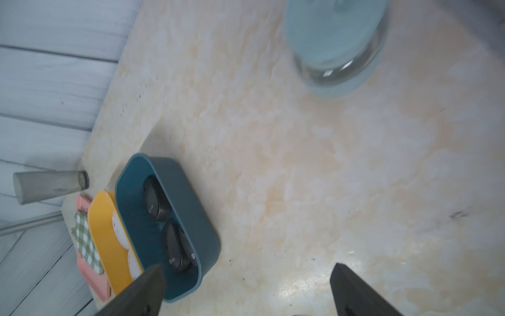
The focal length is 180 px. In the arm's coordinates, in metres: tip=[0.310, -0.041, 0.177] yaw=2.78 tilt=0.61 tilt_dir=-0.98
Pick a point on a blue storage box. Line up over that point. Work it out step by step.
Blue storage box: at (142, 228)
Going straight down, the gripper lands at: (311, 193)
Error right in the picture ≈ -0.317 m
Error up in the picture ≈ -0.103 m
Picture right, in the arm's axes = (cos(yaw), sin(yaw)) = (cos(2.78), sin(2.78)) = (-0.935, 0.354)
Picture up, in the arm's axes = (-sin(yaw), cos(yaw)) = (-0.354, -0.935)
Move = error right · picture right + error up · picture up = -0.317 · (-0.935, 0.354) + (-0.103) · (-0.354, -0.935) = (0.333, -0.016) m
Goal = tip + move = (0.310, -0.041) + (0.333, -0.016) = (0.643, -0.057) m
Distance to move = √(0.333² + (-0.016)²) = 0.333 m
Lined up before moving (within 0.02 m)? 0.333 ≥ 0.02, so no
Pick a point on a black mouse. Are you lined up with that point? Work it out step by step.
Black mouse: at (158, 206)
Going straight down, the gripper lands at: (311, 193)
Error right in the picture ≈ -0.277 m
Error up in the picture ≈ -0.056 m
Picture right, in the arm's axes = (cos(yaw), sin(yaw)) = (cos(2.78), sin(2.78)) = (-0.935, 0.354)
Picture up, in the arm's axes = (-sin(yaw), cos(yaw)) = (-0.354, -0.935)
Move = error right · picture right + error up · picture up = -0.277 · (-0.935, 0.354) + (-0.056) · (-0.354, -0.935) = (0.279, -0.046) m
Goal = tip + move = (0.310, -0.041) + (0.279, -0.046) = (0.589, -0.087) m
Distance to move = √(0.279² + (-0.046)²) = 0.283 m
Lined up (within 0.02 m)? 0.283 ≥ 0.02, so no
